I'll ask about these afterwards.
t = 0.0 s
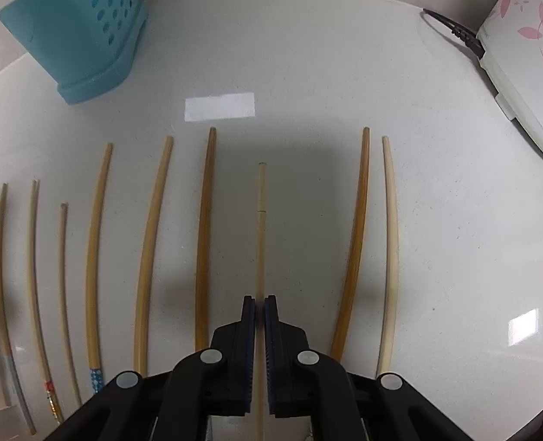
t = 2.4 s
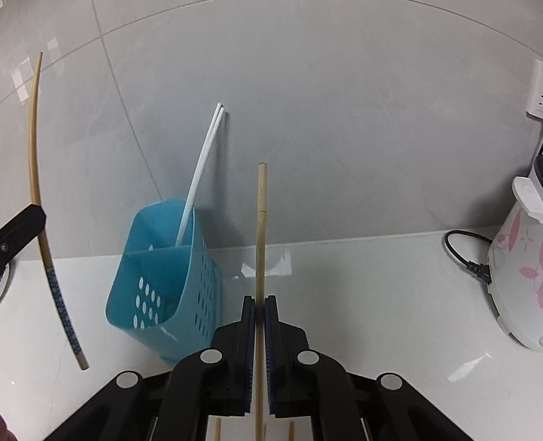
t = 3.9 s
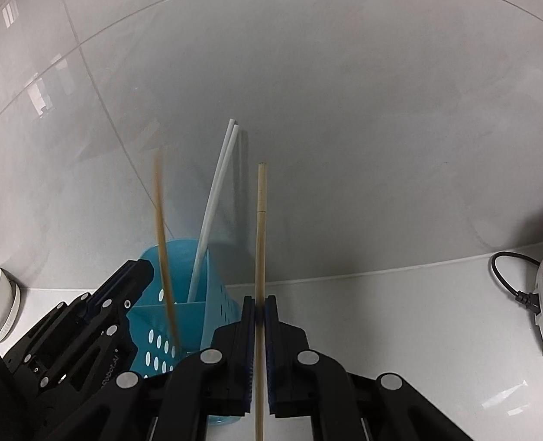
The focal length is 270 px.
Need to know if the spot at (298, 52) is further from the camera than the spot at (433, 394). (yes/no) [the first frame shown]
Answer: yes
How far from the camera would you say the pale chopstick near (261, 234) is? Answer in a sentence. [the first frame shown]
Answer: Its depth is about 0.158 m.
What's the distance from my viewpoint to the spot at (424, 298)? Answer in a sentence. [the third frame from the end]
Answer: Its depth is about 0.150 m.
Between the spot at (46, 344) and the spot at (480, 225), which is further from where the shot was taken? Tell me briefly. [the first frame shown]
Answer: Probably the spot at (480, 225).
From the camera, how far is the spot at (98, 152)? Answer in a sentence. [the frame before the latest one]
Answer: Its depth is about 0.274 m.
